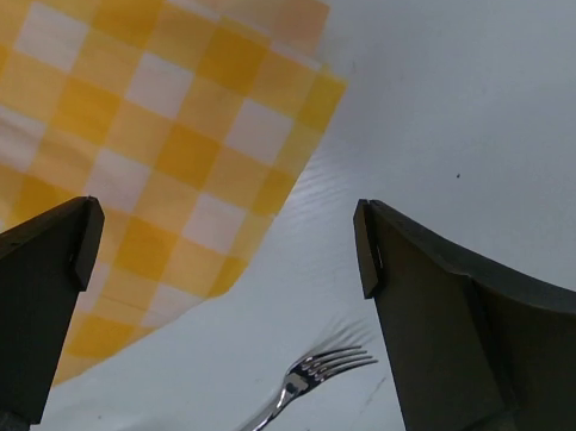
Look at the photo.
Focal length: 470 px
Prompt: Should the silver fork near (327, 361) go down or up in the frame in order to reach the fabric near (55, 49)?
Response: up

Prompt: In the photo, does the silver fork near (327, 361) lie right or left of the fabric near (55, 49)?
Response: right

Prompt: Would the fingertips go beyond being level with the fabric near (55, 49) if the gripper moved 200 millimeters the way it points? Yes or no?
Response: yes

